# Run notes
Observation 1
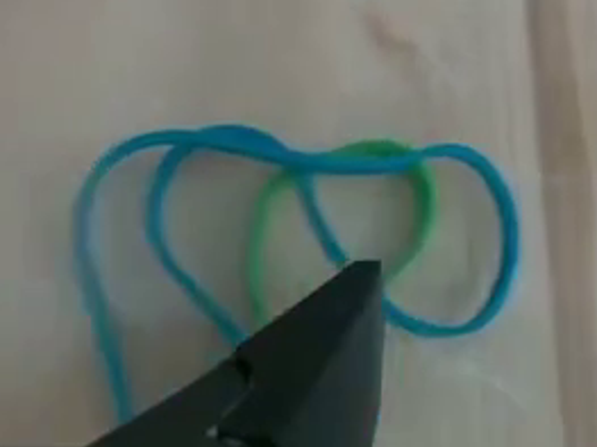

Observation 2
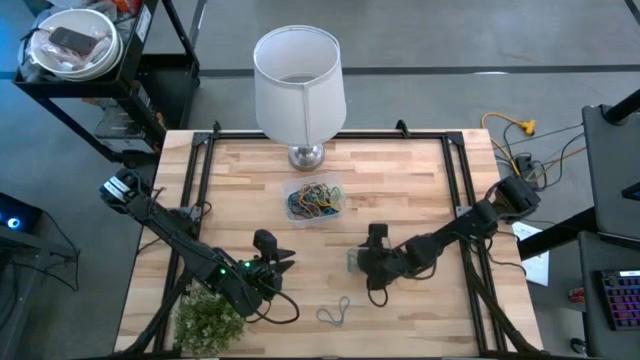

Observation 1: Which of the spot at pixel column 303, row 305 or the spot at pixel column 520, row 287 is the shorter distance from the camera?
the spot at pixel column 303, row 305
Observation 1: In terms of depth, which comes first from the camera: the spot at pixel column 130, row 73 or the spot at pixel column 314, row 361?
the spot at pixel column 314, row 361
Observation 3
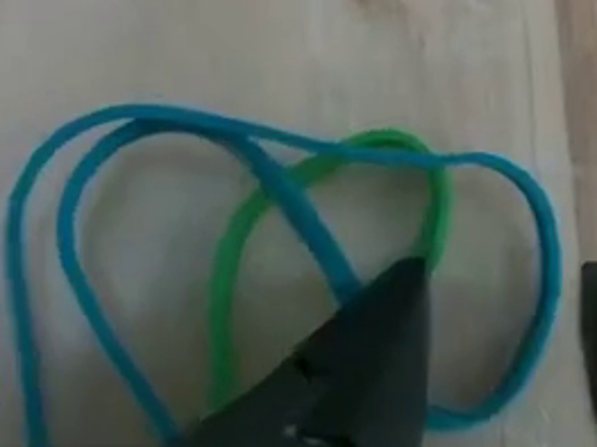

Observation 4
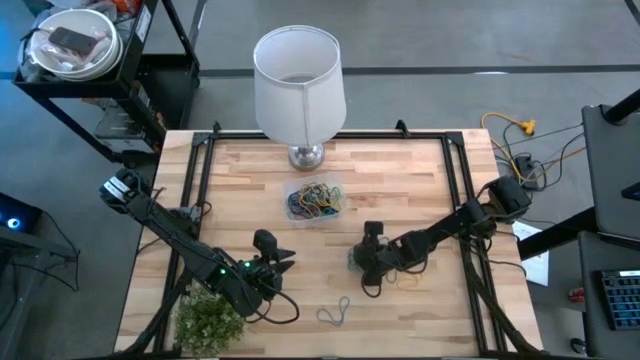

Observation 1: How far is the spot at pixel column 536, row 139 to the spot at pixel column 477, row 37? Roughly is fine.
26 mm
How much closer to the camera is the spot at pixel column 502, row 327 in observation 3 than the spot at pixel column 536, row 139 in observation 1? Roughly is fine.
43 mm
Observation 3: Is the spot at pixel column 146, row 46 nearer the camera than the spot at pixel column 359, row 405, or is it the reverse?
the spot at pixel column 359, row 405
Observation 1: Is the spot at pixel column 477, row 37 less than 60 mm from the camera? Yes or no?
no
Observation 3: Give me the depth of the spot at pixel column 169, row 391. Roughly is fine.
101 mm
